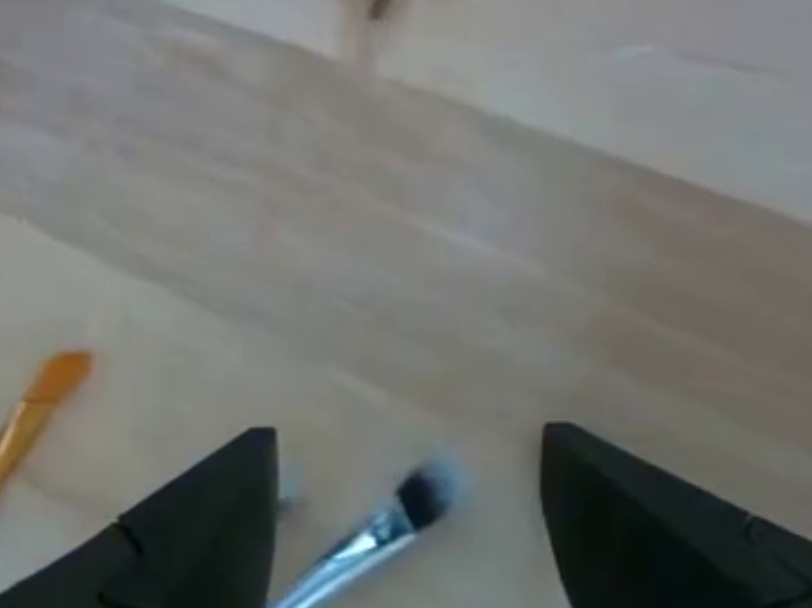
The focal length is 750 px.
Q: Is it accurate to tell a viewer of this photo that the white-tipped brush at (422, 499) sits on the left side of the orange-tipped brush at (67, 366)?
A: No.
Q: Would a leftward sideways sweep of the gripper, in the camera's view, be the direction that could clip the orange-tipped brush at (67, 366)?
A: Yes.
Q: Treating the image as a 2D array with row 0 at the bottom, is the white-tipped brush at (422, 499) in a higher-numbered row than the orange-tipped brush at (67, 366)?
A: No.
